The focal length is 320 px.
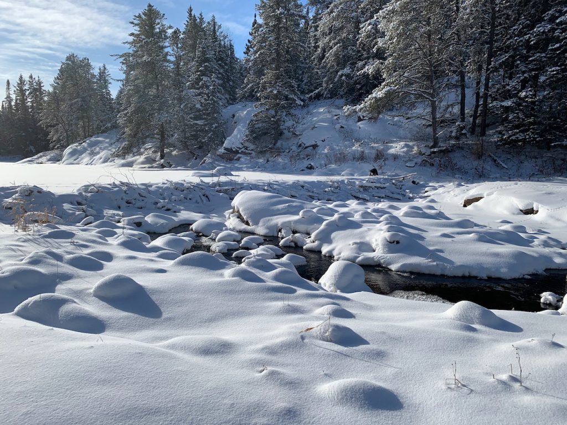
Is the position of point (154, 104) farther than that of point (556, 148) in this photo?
Yes

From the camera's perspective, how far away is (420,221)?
8.46m

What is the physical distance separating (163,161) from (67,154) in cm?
1776

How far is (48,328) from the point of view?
236 centimetres

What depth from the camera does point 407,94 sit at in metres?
17.5

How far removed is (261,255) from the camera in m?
6.25

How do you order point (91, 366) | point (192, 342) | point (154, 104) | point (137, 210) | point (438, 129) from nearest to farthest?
point (91, 366) → point (192, 342) → point (137, 210) → point (438, 129) → point (154, 104)

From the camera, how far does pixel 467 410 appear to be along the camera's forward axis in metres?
1.78

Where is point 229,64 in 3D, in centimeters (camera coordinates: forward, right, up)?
(3562, -601, 1649)

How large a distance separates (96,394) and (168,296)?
1.82 metres

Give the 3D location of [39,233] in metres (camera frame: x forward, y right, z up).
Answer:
(5.35, -4.09, -0.36)

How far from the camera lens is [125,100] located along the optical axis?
23766mm

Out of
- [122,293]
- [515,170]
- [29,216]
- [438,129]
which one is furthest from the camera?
[438,129]

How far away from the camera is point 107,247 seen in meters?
5.14

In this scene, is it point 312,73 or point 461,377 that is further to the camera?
point 312,73

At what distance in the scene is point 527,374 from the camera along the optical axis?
210 centimetres

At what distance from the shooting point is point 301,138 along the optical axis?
73.6ft

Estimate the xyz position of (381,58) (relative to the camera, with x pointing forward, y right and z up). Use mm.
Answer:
(24422, 7501, 11728)

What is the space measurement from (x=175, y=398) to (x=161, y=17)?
1086 inches

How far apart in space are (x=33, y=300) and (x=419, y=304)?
158 inches

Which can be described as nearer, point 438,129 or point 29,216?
point 29,216

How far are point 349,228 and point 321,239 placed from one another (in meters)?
0.76

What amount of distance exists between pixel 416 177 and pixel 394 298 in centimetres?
1212
